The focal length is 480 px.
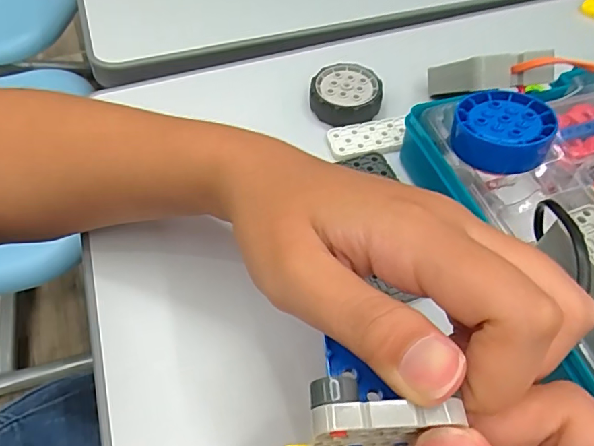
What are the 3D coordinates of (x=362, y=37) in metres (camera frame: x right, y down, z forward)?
(0.052, -0.147, 0.378)

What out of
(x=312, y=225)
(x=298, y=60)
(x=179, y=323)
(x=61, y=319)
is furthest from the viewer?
(x=61, y=319)

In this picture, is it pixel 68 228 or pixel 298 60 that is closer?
pixel 68 228

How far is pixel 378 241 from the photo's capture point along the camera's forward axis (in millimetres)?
134

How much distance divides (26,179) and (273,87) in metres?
0.211

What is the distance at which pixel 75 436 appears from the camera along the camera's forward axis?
356 mm

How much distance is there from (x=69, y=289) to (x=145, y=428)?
0.824 metres

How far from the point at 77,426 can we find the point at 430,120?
33.5cm

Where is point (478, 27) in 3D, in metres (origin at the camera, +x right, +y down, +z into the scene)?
(0.145, -0.157, 0.383)

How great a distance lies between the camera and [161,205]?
0.227 m

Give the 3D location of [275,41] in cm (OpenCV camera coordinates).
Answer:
(-1.6, -14.1, 37.0)

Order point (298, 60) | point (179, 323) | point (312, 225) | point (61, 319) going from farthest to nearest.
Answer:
point (61, 319)
point (298, 60)
point (179, 323)
point (312, 225)

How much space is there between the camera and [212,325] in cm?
25.2

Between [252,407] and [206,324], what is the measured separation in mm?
51

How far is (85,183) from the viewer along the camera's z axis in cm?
23.4

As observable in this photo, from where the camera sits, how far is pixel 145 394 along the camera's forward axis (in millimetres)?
236

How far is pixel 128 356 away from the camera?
24.6cm

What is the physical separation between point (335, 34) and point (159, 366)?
276 millimetres

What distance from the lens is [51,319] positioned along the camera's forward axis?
0.904 metres

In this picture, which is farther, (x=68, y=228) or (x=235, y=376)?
(x=68, y=228)

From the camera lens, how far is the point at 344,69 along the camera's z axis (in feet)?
1.081

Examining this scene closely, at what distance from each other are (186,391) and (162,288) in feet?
0.191

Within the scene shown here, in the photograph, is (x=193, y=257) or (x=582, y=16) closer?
(x=193, y=257)
